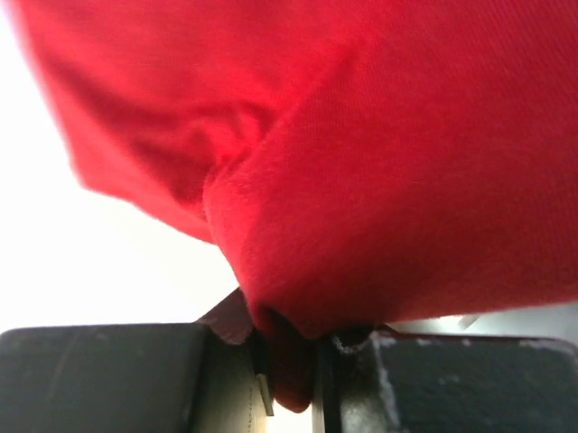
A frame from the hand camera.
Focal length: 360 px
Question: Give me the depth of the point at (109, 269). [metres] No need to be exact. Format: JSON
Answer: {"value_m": 0.55}

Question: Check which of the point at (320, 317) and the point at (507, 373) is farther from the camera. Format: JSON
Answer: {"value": "point at (320, 317)"}

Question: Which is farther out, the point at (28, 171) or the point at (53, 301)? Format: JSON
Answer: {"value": "point at (53, 301)"}

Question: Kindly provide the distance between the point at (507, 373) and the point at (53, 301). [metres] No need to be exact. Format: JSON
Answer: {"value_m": 0.64}

